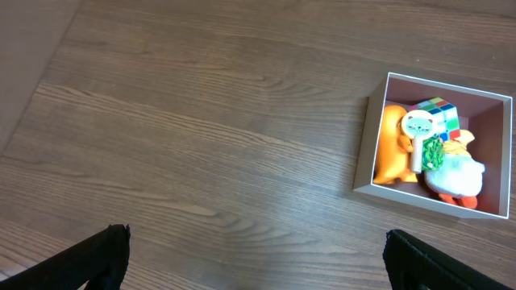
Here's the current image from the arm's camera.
- fingertips → the plush at pixel (455, 180): 428 millimeters
- the orange toy at pixel (395, 149) left/right of gripper: Right
- depth at the orange toy at pixel (395, 149): 422 millimeters
